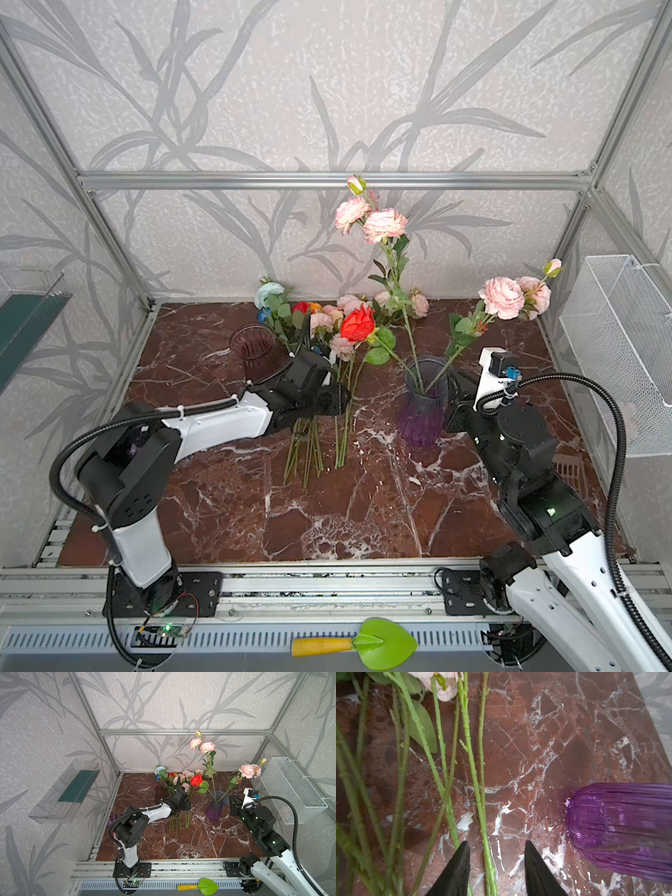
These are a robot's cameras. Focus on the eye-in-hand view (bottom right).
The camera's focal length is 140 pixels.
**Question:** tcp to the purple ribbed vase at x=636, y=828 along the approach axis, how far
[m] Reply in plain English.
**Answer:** Measured along the approach axis, the fingertips are short of the purple ribbed vase at x=636, y=828 by 0.040 metres.

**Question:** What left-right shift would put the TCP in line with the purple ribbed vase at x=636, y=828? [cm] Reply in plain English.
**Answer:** The side offset from the fingertips to the purple ribbed vase at x=636, y=828 works out to 14.2 centimetres right.

